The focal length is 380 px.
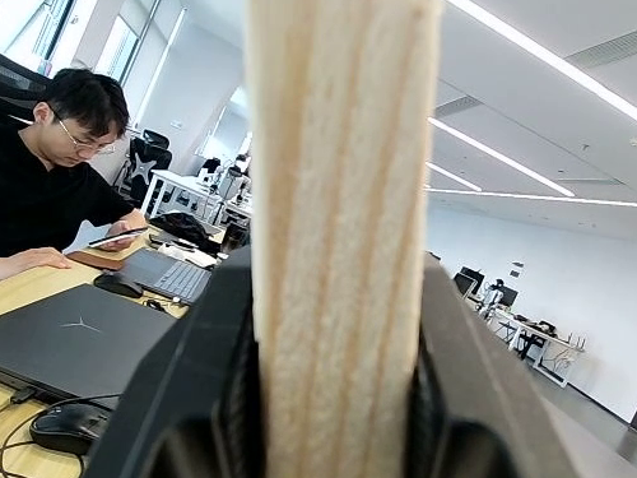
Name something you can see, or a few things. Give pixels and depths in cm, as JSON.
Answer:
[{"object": "wooden leg", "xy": [340, 114], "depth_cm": 5.6}]

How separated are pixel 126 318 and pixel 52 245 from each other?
21.95 inches

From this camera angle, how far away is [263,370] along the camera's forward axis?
0.06 metres

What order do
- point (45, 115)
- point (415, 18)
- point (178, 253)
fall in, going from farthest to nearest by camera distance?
point (178, 253) > point (45, 115) > point (415, 18)

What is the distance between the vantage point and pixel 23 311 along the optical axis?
2.118 ft

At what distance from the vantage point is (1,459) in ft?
1.33

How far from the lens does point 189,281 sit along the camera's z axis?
1.18 metres

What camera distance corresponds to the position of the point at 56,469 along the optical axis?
1.384 feet

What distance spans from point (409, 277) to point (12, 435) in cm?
56.2

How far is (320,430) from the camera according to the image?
0.07 m

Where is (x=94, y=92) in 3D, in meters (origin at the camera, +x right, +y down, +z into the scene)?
(-0.606, -0.398, 1.071)

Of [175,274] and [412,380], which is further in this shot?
[175,274]

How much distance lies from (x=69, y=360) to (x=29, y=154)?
0.75m

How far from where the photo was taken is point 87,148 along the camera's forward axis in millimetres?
1092

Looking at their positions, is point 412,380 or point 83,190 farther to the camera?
point 83,190

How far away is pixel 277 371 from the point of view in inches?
2.47

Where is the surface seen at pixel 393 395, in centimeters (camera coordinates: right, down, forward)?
(1.2, 2.6, 6.3)
